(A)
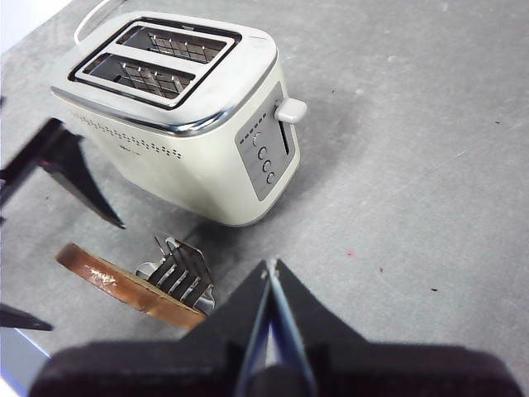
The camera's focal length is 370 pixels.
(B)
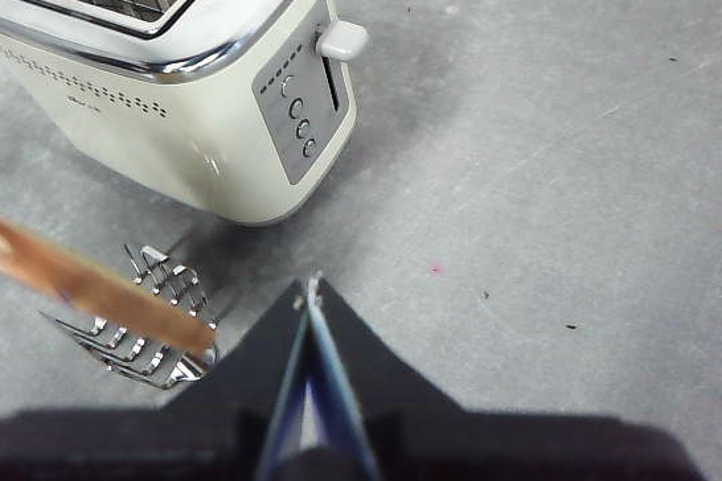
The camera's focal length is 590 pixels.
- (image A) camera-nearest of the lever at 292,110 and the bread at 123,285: The bread.
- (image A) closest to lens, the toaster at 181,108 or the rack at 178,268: The toaster.
